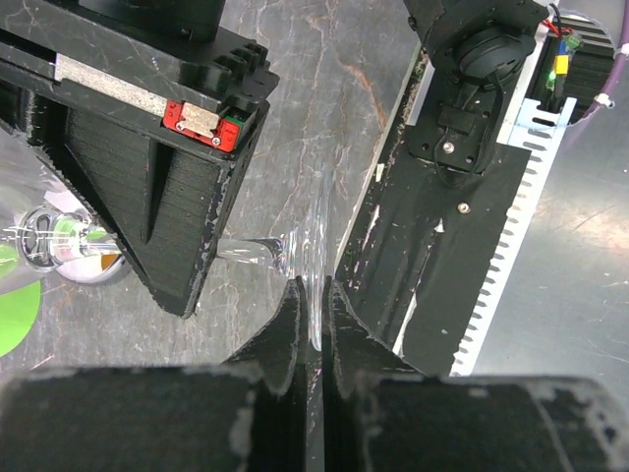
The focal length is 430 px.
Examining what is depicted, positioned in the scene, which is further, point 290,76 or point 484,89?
point 290,76

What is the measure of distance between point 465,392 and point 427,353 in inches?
14.41

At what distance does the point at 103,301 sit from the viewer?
19.71 inches

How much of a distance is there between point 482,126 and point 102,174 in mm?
312

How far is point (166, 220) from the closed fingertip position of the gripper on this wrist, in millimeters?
58

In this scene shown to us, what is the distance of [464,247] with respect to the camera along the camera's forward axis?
0.368 m

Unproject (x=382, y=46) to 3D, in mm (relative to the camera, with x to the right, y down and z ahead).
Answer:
(65, -179, 401)

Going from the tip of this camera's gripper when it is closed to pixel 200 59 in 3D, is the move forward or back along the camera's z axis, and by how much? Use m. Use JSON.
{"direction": "back", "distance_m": 0.040}

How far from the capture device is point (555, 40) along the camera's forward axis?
35.1cm

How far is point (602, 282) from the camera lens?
1.094 feet

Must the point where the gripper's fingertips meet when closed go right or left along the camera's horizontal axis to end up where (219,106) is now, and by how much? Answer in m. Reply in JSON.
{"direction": "left", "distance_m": 0.025}

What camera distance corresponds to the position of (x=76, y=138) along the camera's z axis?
0.138 meters

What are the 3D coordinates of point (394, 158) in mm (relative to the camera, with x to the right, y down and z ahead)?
(74, -71, 394)

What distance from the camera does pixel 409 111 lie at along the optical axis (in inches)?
15.35

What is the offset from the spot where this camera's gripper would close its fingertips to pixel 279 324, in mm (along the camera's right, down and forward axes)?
(-10, 2, -46)

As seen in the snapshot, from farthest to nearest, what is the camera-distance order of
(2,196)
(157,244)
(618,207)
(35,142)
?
(618,207)
(2,196)
(157,244)
(35,142)

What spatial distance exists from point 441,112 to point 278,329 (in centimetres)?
32.3

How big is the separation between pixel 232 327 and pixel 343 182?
0.619 ft

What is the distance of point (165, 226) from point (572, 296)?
0.328 m

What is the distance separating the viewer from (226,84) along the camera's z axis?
0.111m

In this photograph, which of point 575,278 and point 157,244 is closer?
point 157,244

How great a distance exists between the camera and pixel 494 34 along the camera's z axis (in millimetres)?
254

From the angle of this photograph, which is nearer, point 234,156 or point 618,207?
point 234,156

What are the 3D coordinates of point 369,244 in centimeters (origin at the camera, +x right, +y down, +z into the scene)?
(5.1, 0.8, 39.9)

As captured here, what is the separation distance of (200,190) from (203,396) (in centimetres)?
11.4

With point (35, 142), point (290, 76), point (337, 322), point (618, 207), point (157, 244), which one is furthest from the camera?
point (290, 76)

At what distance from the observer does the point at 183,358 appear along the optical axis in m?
0.463
